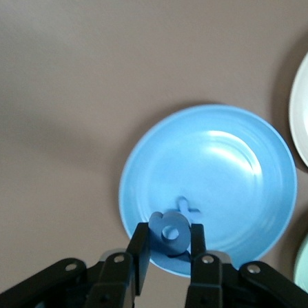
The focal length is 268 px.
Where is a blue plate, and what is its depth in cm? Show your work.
Position in the image: (226, 169)
Endpoints: (128, 156), (295, 204)
Size in the image = √((295 - 128)² + (204 - 156)²) = 174 px
True size ≈ 19.4 cm
Distance from the camera = focal length × true size / size in the image = 268 × 19.4 / 174 = 29.9 cm
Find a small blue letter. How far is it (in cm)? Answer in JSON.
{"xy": [171, 231], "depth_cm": 15.0}
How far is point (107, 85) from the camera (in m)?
0.274
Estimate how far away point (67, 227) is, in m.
0.294
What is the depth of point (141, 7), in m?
0.265
